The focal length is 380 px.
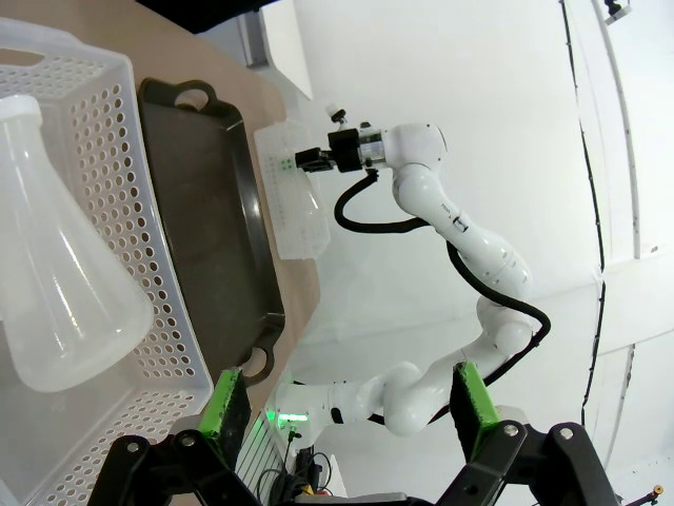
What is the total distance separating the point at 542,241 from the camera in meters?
1.635

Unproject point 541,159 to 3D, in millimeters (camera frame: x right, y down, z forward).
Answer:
(930, -448, 1523)

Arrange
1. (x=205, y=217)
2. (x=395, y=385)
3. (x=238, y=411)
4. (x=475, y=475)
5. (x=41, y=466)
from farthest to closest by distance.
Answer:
(x=395, y=385), (x=205, y=217), (x=41, y=466), (x=238, y=411), (x=475, y=475)

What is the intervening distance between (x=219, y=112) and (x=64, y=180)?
33.8 cm

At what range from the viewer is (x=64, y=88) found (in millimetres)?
220

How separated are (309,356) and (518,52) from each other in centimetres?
180.1

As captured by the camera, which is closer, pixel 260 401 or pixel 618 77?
pixel 260 401

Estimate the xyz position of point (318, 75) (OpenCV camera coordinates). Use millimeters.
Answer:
(-77, -781, 1506)

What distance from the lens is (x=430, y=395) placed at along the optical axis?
922 mm

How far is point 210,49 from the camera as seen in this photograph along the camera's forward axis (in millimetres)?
556

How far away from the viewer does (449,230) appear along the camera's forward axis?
0.695 metres

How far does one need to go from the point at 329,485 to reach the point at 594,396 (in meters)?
1.687

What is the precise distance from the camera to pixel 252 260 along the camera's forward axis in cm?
62.2

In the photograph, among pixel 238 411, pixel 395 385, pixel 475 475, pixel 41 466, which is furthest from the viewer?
pixel 395 385

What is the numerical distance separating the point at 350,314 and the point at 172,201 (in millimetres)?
1509

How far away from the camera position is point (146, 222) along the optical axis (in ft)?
0.869

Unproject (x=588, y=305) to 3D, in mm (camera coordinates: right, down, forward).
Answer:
(1324, 245, 1701)

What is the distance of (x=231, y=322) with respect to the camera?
50.6 centimetres

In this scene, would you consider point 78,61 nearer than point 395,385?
Yes

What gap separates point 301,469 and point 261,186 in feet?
3.024

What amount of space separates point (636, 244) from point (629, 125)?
2.016 ft

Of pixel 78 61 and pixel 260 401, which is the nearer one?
pixel 78 61

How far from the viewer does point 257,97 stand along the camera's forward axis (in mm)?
767
